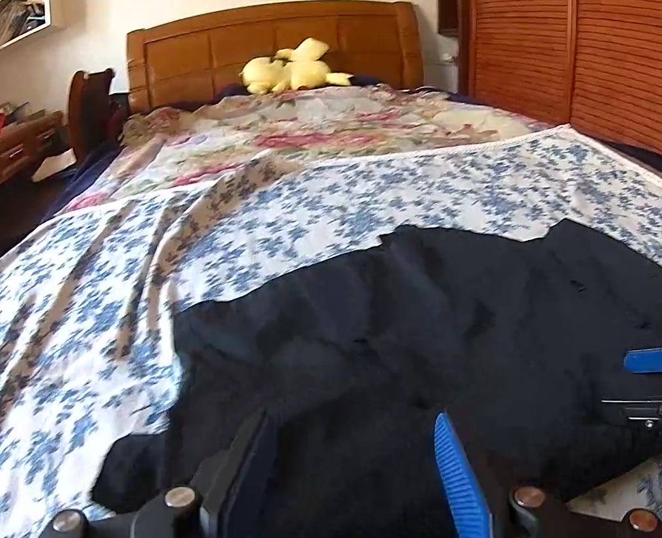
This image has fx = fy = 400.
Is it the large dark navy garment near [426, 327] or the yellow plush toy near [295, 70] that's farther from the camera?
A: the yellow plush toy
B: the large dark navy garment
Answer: A
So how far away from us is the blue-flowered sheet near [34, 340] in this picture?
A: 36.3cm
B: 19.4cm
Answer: A
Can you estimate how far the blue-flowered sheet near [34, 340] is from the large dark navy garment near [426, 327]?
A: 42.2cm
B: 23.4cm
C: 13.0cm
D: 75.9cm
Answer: A
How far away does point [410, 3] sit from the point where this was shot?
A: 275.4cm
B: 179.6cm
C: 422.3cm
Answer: B
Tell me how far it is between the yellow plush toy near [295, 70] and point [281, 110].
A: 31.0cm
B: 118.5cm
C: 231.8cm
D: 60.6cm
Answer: A
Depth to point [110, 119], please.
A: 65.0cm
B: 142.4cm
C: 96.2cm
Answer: B
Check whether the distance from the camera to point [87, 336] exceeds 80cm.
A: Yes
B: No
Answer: B
